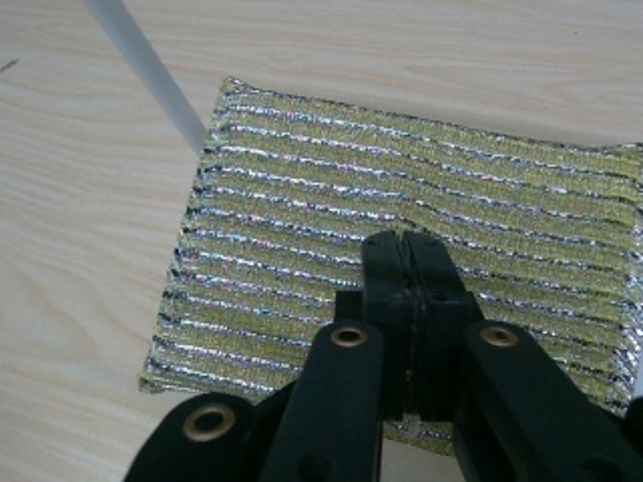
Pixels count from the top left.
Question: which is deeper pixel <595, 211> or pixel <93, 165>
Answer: pixel <93, 165>

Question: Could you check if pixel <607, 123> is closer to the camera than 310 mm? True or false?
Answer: True

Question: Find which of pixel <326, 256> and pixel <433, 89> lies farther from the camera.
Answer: pixel <433, 89>

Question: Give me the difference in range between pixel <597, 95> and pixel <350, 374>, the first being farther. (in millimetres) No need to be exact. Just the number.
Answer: 136

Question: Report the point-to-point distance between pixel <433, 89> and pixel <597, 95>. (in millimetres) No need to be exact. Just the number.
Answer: 80

